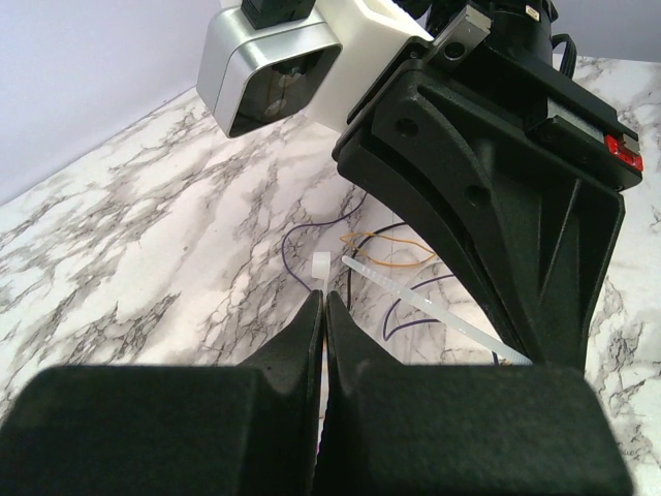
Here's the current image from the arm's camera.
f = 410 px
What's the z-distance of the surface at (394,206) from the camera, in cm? 16.2 cm
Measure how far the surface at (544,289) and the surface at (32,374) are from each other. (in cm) 36.8 cm
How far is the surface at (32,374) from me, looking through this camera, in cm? 31.8 cm
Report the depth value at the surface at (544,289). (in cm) 14.4 cm
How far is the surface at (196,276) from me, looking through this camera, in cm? 36.5 cm
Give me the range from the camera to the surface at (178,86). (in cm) 68.3 cm
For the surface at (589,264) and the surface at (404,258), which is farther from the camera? the surface at (404,258)
